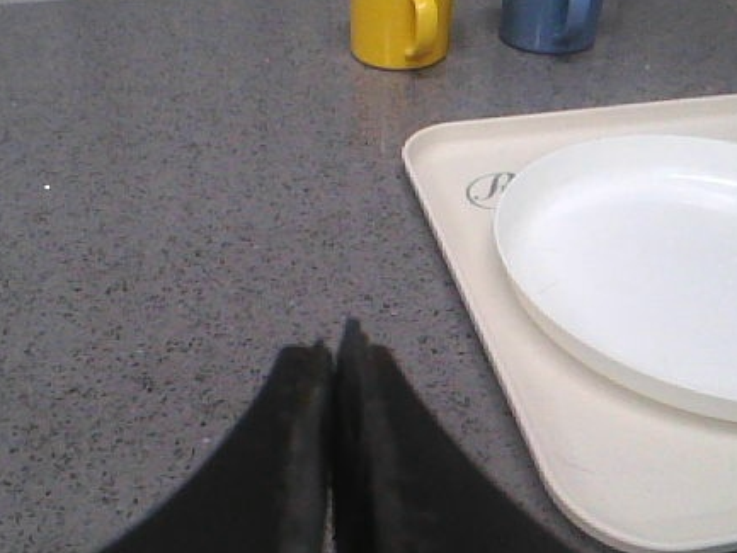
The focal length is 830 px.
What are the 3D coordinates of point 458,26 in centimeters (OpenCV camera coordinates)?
(6.9, -19.0, 62.7)

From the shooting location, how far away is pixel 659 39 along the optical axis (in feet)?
2.00

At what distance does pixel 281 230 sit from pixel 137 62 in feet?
0.77

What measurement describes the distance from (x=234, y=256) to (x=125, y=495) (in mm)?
136

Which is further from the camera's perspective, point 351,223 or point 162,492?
point 351,223

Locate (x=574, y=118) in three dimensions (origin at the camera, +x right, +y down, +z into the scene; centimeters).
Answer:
(11.9, -9.2, 48.5)

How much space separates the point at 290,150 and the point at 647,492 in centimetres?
27.0

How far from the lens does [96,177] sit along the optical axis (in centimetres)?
44.7

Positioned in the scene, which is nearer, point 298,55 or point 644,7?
point 298,55

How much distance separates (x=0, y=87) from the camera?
0.54 m

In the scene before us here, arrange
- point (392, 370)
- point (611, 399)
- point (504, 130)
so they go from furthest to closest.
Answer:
point (504, 130) > point (611, 399) > point (392, 370)

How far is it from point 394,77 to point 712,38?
9.62 inches

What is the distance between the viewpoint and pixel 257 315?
1.186 feet

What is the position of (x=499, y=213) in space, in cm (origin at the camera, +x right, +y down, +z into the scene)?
(6.1, -3.0, 39.2)

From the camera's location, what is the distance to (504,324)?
1.167ft

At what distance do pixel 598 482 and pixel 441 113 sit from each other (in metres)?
0.28

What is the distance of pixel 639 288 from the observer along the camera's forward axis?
376 millimetres

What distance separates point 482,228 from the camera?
412 mm

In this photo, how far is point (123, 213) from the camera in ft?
1.38

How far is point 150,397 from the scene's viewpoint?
32.4cm

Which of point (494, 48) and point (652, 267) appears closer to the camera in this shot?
point (652, 267)

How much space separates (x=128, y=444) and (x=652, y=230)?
262 mm

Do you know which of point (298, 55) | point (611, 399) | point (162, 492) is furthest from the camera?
point (298, 55)
